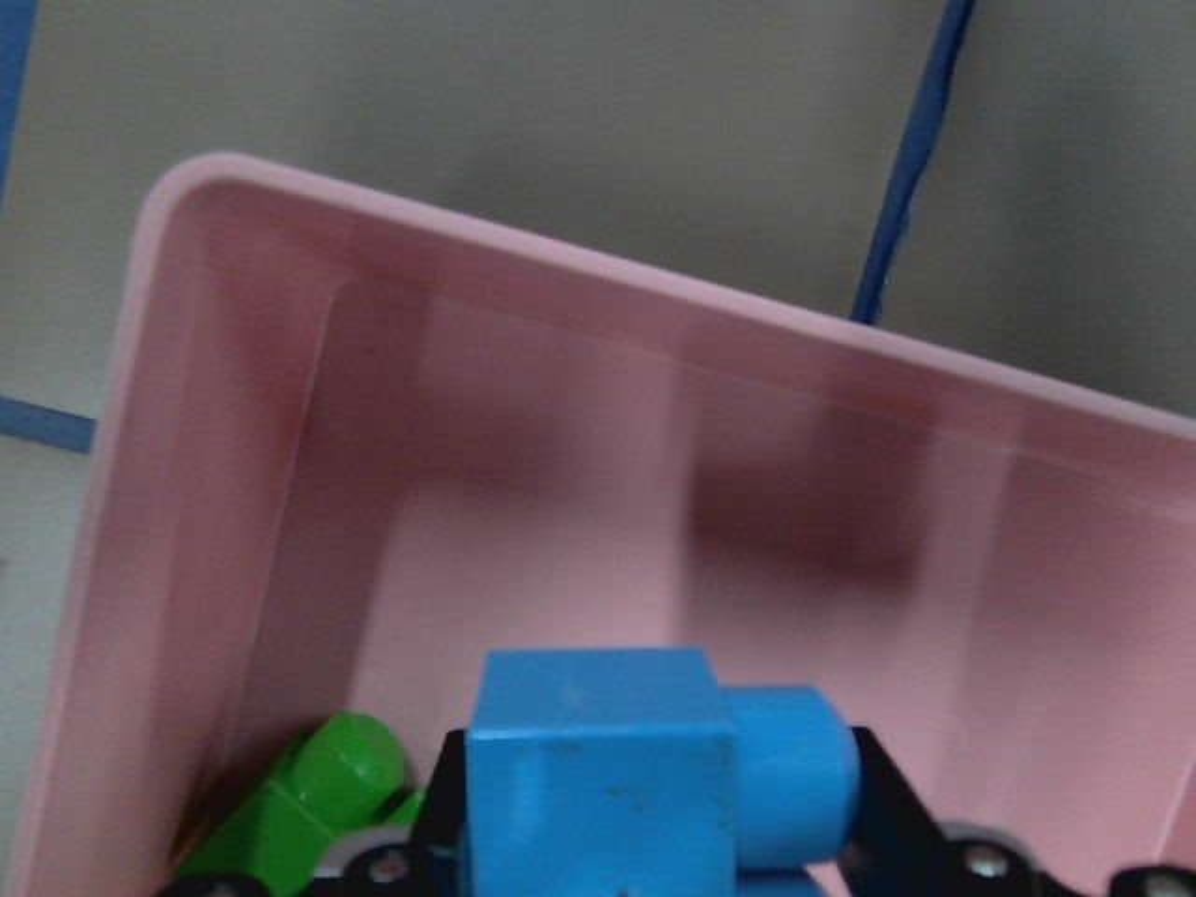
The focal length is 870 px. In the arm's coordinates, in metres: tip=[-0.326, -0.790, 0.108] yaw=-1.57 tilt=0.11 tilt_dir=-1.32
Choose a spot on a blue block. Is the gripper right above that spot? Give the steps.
Blue block: at (600, 752)
Spot straight below the gripper: (610, 614)
Offset right in the image ≈ -0.017 m
Offset up in the image ≈ 0.021 m, ignoring height (the point only appears below the landing spot because of the viewpoint)
Image right, in the arm's axes = (cos(yaw), sin(yaw)) = (cos(-1.57), sin(-1.57)) = (0.001, -1.000)
Image up, in the arm's axes = (-sin(yaw), cos(yaw)) = (1.000, 0.001)
Move = offset right × image right + offset up × image up = -0.017 × (0.001, -1.000) + 0.021 × (1.000, 0.001) = (0.021, 0.017) m
New position = tip + move = (-0.326, -0.790) + (0.021, 0.017) = (-0.305, -0.773) m
Length of the move = √(0.021² + 0.017²) = 0.027 m
Lined up (within 0.02 m)? 0.027 ≥ 0.02, so no
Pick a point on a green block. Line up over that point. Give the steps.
Green block: at (329, 785)
Spot straight below the gripper: (610, 614)
Offset right in the image ≈ -0.079 m
Offset up in the image ≈ -0.036 m
Image right, in the arm's axes = (cos(yaw), sin(yaw)) = (cos(-1.57), sin(-1.57)) = (0.001, -1.000)
Image up, in the arm's axes = (-sin(yaw), cos(yaw)) = (1.000, 0.001)
Move = offset right × image right + offset up × image up = -0.079 × (0.001, -1.000) + (-0.036) × (1.000, 0.001) = (-0.036, 0.079) m
New position = tip + move = (-0.326, -0.790) + (-0.036, 0.079) = (-0.362, -0.711) m
Length of the move = √((-0.036)² + 0.079²) = 0.087 m
Lined up to begin with (within 0.02 m)? 0.087 ≥ 0.02, so no
